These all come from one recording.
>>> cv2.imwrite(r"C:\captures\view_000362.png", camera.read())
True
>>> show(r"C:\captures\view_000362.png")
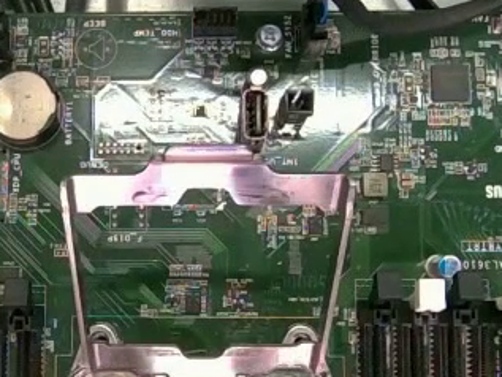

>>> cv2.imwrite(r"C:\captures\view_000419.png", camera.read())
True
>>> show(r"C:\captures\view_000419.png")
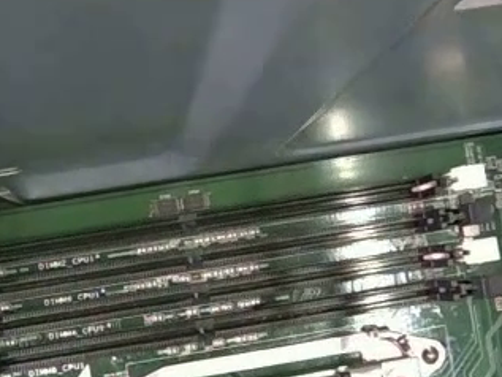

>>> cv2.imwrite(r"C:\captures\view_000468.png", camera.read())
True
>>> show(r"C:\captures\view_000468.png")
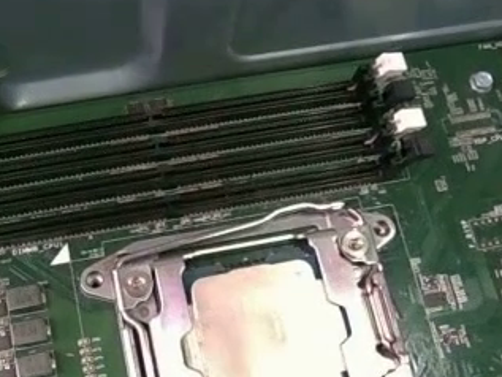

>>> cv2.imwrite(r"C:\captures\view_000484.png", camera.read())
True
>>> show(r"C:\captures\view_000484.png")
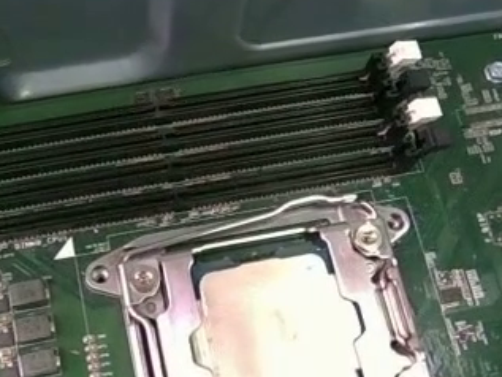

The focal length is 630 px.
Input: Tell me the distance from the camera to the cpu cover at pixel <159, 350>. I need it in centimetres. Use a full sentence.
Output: From the viewpoint of this photo, the cpu cover at pixel <159, 350> is 17.4 centimeters away.
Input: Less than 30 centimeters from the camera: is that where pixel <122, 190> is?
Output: Yes
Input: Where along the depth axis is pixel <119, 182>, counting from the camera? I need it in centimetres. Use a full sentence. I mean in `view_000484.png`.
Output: Seen from the camera, pixel <119, 182> lies at a depth of 19.4 centimeters.
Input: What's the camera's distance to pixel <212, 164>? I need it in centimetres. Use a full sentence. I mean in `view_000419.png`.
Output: Pixel <212, 164> appears at a camera distance of 17.8 centimeters.
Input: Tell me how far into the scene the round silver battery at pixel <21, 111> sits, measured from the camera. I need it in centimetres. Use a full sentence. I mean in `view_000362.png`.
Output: The range from the camera to the round silver battery at pixel <21, 111> is 17.3 centimeters.
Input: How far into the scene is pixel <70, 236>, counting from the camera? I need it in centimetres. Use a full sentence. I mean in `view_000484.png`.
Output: The scene depth at pixel <70, 236> is 18.7 centimeters.
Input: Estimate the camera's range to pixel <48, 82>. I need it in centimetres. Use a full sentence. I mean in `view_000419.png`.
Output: Pixel <48, 82> appears at a camera distance of 9.8 centimeters.
